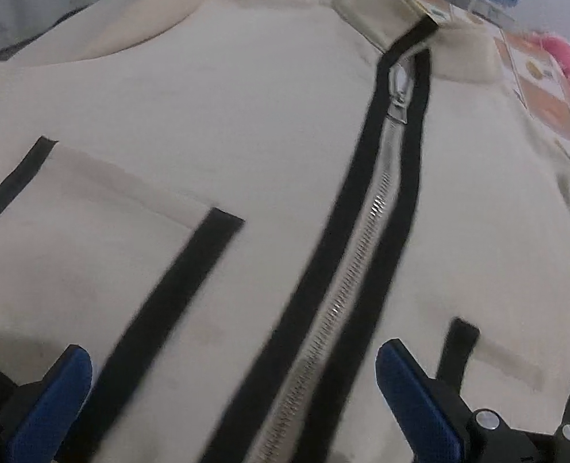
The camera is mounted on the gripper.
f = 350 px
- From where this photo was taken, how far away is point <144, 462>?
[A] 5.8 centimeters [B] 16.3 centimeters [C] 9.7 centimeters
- C
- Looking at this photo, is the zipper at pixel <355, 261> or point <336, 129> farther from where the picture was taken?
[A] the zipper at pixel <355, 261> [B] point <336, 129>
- B
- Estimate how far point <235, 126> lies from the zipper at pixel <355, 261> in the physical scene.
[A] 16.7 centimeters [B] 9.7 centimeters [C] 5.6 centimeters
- B
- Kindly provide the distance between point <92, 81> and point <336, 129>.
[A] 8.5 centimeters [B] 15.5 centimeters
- B
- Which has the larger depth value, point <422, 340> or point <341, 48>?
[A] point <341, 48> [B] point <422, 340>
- A
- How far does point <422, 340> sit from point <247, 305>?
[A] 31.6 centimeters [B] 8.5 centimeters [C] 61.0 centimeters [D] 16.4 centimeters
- B
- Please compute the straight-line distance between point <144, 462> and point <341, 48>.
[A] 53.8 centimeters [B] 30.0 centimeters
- B
